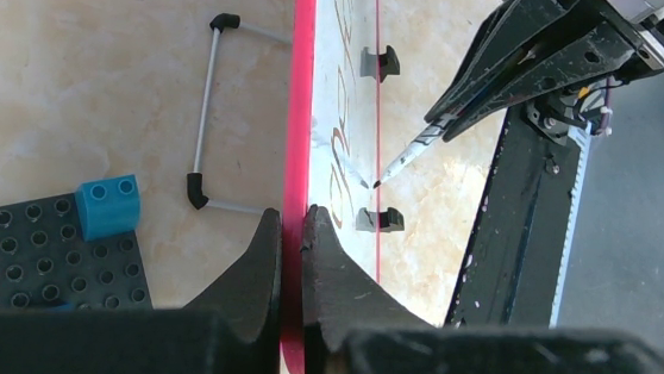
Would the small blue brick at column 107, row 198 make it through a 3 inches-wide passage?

yes

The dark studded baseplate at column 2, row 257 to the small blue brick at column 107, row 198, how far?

2.6 inches

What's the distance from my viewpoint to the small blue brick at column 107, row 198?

11.7 inches

